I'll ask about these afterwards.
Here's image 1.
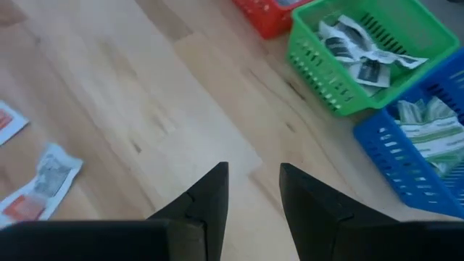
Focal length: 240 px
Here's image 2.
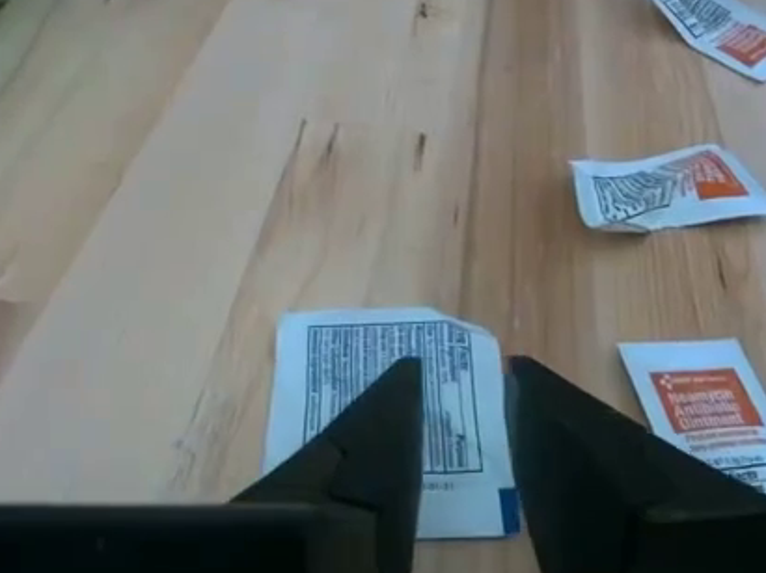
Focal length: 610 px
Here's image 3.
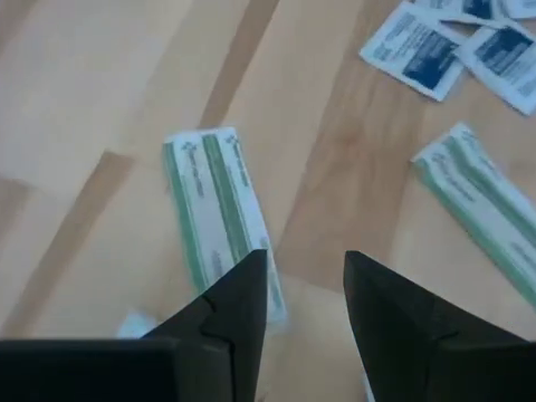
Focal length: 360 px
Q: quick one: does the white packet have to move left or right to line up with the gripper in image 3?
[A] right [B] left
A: [B]
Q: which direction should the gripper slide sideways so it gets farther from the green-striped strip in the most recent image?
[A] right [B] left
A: [B]
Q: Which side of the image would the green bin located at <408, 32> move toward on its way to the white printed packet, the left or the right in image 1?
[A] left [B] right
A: [A]
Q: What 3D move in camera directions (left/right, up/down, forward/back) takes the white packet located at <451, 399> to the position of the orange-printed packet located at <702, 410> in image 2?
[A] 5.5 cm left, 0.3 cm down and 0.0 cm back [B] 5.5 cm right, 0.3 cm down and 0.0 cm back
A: [B]
